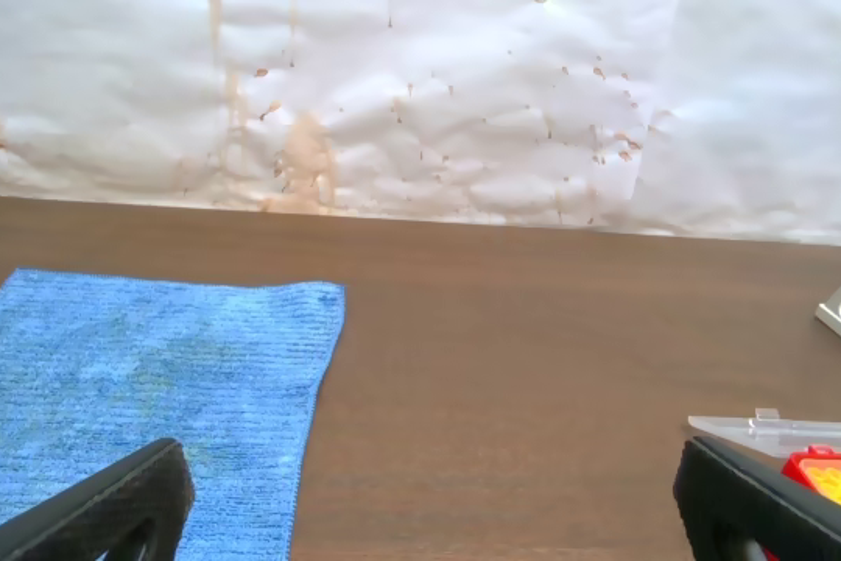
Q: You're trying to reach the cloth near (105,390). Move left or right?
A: left
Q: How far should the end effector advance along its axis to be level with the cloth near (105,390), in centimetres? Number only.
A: 18.0
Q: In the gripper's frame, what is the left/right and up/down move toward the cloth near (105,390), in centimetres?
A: left 22.2; down 13.8
